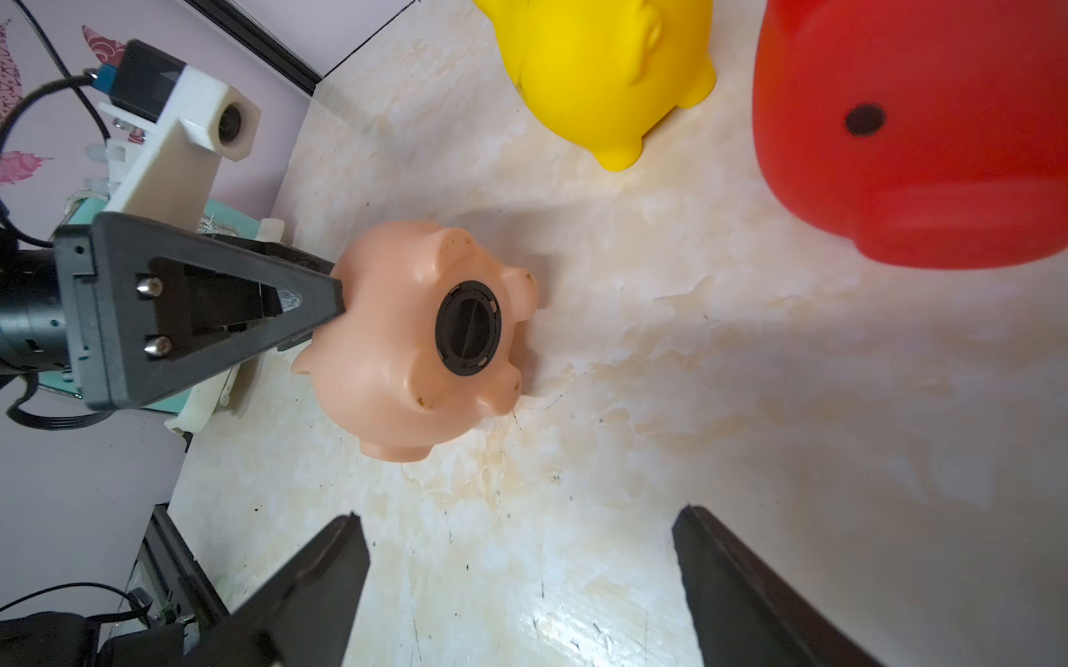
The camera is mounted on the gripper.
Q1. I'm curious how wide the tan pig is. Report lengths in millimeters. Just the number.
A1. 97

